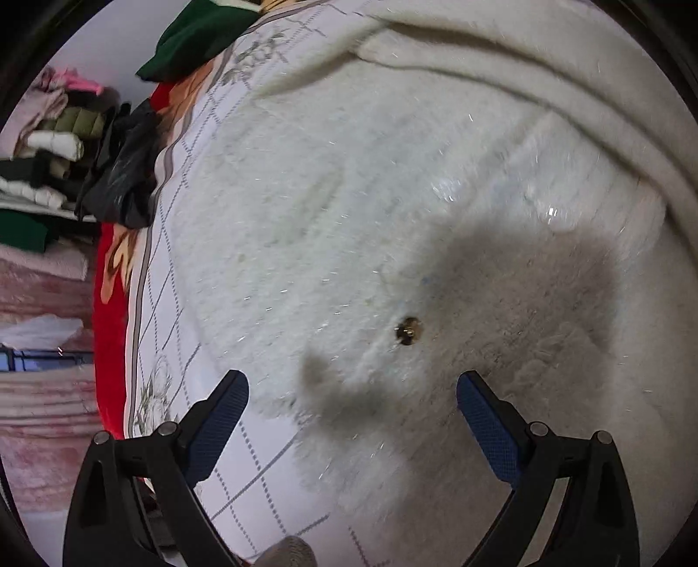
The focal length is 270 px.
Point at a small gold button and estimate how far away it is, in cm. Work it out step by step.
Pixel: (409, 329)
Endpoints: (398, 341), (419, 320)
Apparent size = √((419 − 398)² + (341 − 320)²) = 30 px
Physical size ≈ 1.3 cm
Distance from the camera = focal length × physical size ÷ apparent size = 270 × 1.3 ÷ 30 = 11.7 cm
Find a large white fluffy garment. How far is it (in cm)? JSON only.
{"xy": [349, 196], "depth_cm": 13.1}
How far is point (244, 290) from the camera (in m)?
0.154
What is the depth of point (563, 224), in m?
0.088
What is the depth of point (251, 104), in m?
0.186
